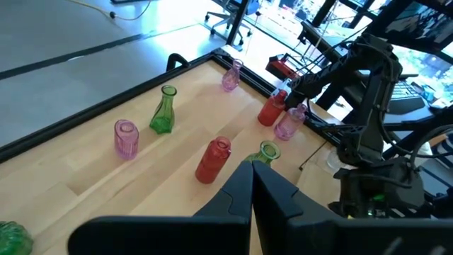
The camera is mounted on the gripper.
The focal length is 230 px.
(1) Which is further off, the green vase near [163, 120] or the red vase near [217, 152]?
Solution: the green vase
